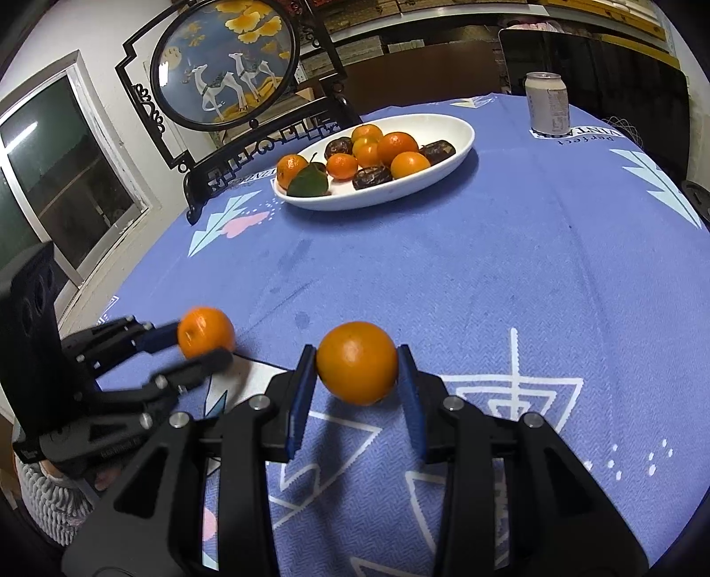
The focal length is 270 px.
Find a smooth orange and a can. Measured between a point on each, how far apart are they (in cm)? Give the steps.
Smooth orange: pixel (356, 357), depth ≈ 10.4 cm
Can: pixel (548, 100), depth ≈ 22.9 cm
Gap in the image plane ≈ 36.8 cm
Depth gap = 22.9 - 10.4 = 12.5 cm
Distance = √(gap in the image plane² + depth gap²) = √(36.8² + 12.5²) = 38.9 cm
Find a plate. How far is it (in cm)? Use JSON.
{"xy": [427, 129], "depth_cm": 33.8}
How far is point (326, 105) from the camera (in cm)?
44.9
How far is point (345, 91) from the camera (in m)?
1.006
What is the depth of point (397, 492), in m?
0.096
